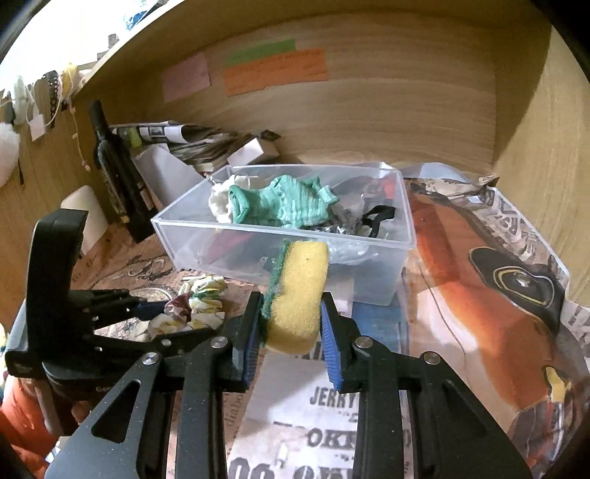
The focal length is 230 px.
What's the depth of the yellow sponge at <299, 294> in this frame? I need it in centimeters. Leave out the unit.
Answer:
11.0
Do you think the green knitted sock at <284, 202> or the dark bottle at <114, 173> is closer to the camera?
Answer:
green knitted sock
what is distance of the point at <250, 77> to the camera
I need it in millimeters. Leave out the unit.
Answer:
343
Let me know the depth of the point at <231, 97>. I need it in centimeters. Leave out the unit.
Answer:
37.8
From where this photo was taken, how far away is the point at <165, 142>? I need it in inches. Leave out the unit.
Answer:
13.6
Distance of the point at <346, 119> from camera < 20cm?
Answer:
No.
